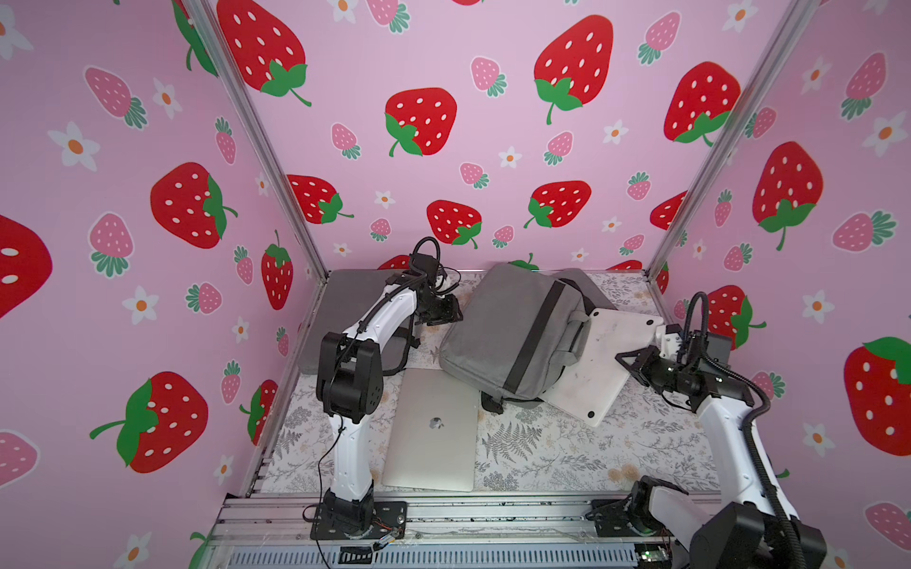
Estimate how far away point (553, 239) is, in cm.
116.6
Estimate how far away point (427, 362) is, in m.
1.009
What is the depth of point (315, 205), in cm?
106.5
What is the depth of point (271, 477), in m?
0.820
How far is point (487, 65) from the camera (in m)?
0.787
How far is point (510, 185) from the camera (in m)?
1.022
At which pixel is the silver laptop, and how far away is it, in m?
(432, 442), 0.872 m
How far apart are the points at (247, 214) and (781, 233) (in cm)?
120.9
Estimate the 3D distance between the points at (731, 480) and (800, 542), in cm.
7.9
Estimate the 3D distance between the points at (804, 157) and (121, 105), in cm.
124.5
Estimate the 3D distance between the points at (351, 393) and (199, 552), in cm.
54.5
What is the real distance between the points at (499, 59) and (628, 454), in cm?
97.5
